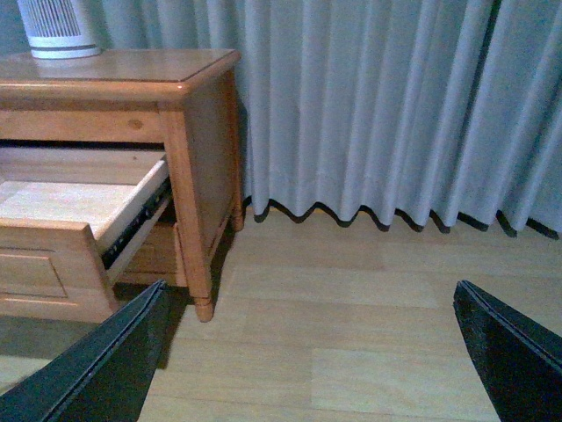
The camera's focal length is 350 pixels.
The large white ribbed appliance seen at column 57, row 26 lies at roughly 0.656 m from the camera.
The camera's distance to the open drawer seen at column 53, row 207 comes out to 0.533 m.
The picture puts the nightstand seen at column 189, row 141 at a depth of 0.543 m.
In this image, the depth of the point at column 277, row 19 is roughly 0.842 m.
